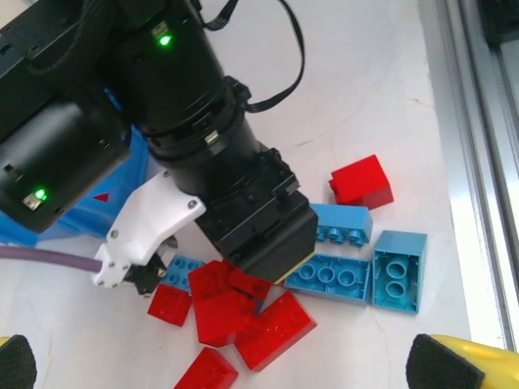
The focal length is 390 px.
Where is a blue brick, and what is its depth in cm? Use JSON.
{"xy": [401, 250], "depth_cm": 26.9}
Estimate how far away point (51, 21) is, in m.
0.153
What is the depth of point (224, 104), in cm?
19.3
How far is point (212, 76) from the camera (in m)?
0.182
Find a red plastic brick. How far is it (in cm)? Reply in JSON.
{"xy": [211, 375], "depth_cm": 31.3}
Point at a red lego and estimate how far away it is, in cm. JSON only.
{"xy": [361, 183], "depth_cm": 31.0}
